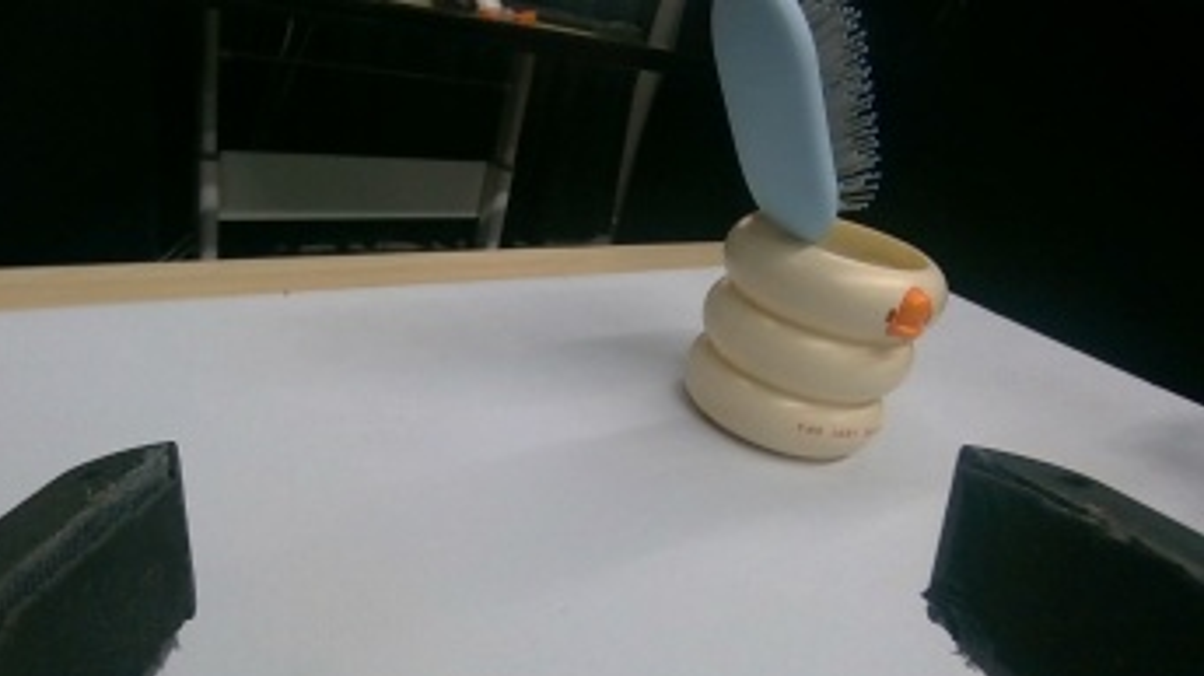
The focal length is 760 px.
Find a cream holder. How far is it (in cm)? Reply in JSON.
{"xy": [820, 306], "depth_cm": 33.1}
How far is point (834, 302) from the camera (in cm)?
32.8
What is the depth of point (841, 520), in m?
0.34
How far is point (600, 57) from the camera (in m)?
1.32
